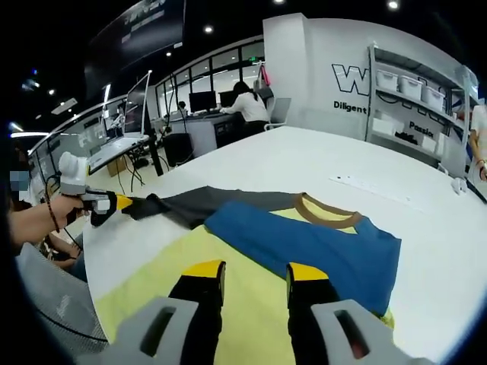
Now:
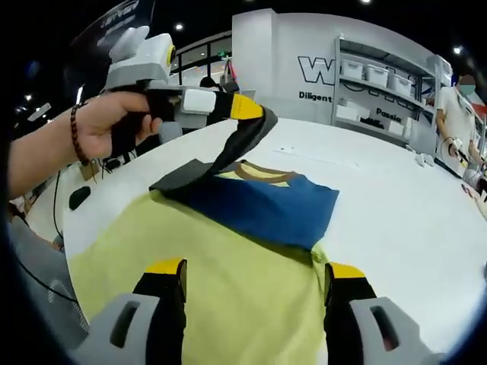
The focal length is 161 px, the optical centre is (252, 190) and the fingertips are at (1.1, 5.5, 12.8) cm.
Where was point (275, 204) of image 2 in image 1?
[347, 260]
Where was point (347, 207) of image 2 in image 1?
[410, 260]
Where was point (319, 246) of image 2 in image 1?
[390, 310]
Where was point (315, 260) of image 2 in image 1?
[383, 323]
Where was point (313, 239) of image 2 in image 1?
[385, 303]
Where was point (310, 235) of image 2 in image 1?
[382, 298]
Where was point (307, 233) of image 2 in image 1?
[380, 296]
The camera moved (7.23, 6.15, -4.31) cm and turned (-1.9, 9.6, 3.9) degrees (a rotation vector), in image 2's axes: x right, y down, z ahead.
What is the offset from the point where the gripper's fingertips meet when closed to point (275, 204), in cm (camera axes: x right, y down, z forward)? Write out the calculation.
Match in image 1: (347, 260)
Lens distortion: too large to triangulate
Depth by eye ~ 25.3 cm
Right of the camera = (x - centre x) * depth / focal length = (275 - 252) * 25.3 / 161 = 3.6 cm
Down from the camera = (y - centre y) * depth / focal length = (204 - 190) * 25.3 / 161 = 2.2 cm
Offset = (right, down, depth) - fingertips = (3.6, 2.2, 25.3) - (1.1, 5.5, 12.8) = (2.5, -3.3, 12.5) cm
Between the fingers? no
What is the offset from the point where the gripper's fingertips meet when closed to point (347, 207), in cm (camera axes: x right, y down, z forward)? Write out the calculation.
Match in image 1: (410, 260)
Lens distortion: too large to triangulate
Depth by eye ~ 24.7 cm
Right of the camera ~ 16.7 cm
Down from the camera ~ 3.1 cm
Offset = (right, down, depth) - fingertips = (16.7, 3.1, 24.7) - (1.1, 5.5, 12.8) = (15.6, -2.4, 11.9) cm
Between the fingers? no
